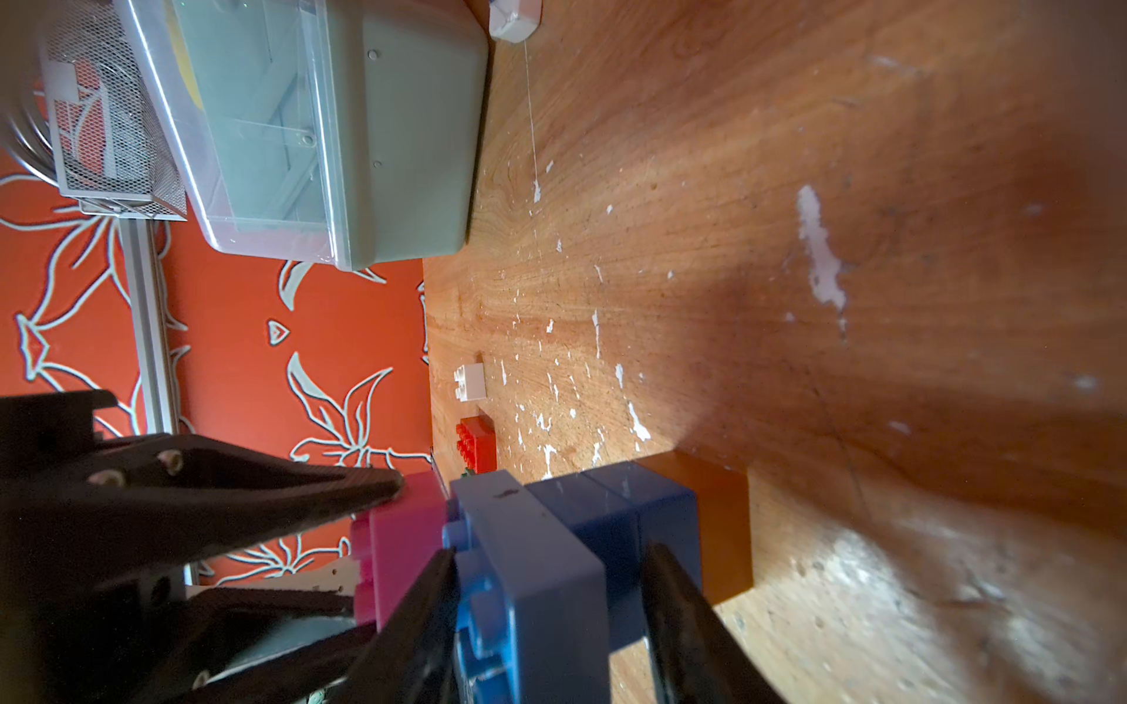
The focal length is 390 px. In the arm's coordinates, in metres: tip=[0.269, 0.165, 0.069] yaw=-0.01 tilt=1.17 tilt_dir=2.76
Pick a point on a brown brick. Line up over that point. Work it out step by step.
Brown brick: pixel (723, 524)
Where the gripper would land: (672, 531)
Error right in the picture ≈ 0.005 m
Error up in the picture ≈ 0.001 m
Picture right, in the arm's axes = (cos(yaw), sin(yaw)) = (cos(-0.01), sin(-0.01)) = (1.000, -0.010)
Picture up, in the arm's axes = (-sin(yaw), cos(yaw)) = (0.010, 1.000)
Move = error right × picture right + error up × picture up = 0.005 × (1.000, -0.010) + 0.001 × (0.010, 1.000) = (0.005, 0.001) m
Goal = tip + move = (0.269, 0.165) + (0.005, 0.001) = (0.274, 0.166) m
Distance to move = √(0.005² + 0.001²) = 0.005 m
Lined up before the move (within 0.02 m)? 0.005 < 0.02, so yes
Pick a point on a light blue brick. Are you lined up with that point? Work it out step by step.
Light blue brick: pixel (531, 596)
Where the gripper would land: (672, 531)
Error right in the picture ≈ 0.021 m (measured in the arm's xy plane; from this camera angle, the point appears left of the landing spot)
Error up in the picture ≈ 0.012 m (measured in the arm's xy plane; from this camera angle, the point appears below the landing spot)
Picture right, in the arm's axes = (cos(yaw), sin(yaw)) = (cos(-0.01), sin(-0.01)) = (1.000, -0.010)
Picture up, in the arm's axes = (-sin(yaw), cos(yaw)) = (0.010, 1.000)
Move = error right × picture right + error up × picture up = 0.021 × (1.000, -0.010) + 0.012 × (0.010, 1.000) = (0.021, 0.012) m
Goal = tip + move = (0.269, 0.165) + (0.021, 0.012) = (0.290, 0.177) m
Distance to move = √(0.021² + 0.012²) = 0.024 m
Lined up (within 0.02 m)? 0.024 ≥ 0.02, so no
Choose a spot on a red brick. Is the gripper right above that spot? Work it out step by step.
Red brick: pixel (478, 442)
Where the gripper would land: (672, 531)
Error right in the picture ≈ -0.258 m
Error up in the picture ≈ -0.066 m (measured in the arm's xy plane; from this camera angle, the point appears above the landing spot)
Picture right, in the arm's axes = (cos(yaw), sin(yaw)) = (cos(-0.01), sin(-0.01)) = (1.000, -0.010)
Picture up, in the arm's axes = (-sin(yaw), cos(yaw)) = (0.010, 1.000)
Move = error right × picture right + error up × picture up = -0.258 × (1.000, -0.010) + (-0.066) × (0.010, 1.000) = (-0.259, -0.063) m
Goal = tip + move = (0.269, 0.165) + (-0.259, -0.063) = (0.010, 0.102) m
Distance to move = √((-0.259)² + (-0.063)²) = 0.267 m
Lined up (within 0.02 m)? 0.267 ≥ 0.02, so no
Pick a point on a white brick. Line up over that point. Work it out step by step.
White brick: pixel (469, 382)
Where the gripper would land: (672, 531)
Error right in the picture ≈ -0.287 m
Error up in the picture ≈ -0.020 m (measured in the arm's xy plane; from this camera angle, the point appears above the landing spot)
Picture right, in the arm's axes = (cos(yaw), sin(yaw)) = (cos(-0.01), sin(-0.01)) = (1.000, -0.010)
Picture up, in the arm's axes = (-sin(yaw), cos(yaw)) = (0.010, 1.000)
Move = error right × picture right + error up × picture up = -0.287 × (1.000, -0.010) + (-0.020) × (0.010, 1.000) = (-0.287, -0.017) m
Goal = tip + move = (0.269, 0.165) + (-0.287, -0.017) = (-0.018, 0.148) m
Distance to move = √((-0.287)² + (-0.017)²) = 0.288 m
Lined up before the move (within 0.02 m)? 0.288 ≥ 0.02, so no
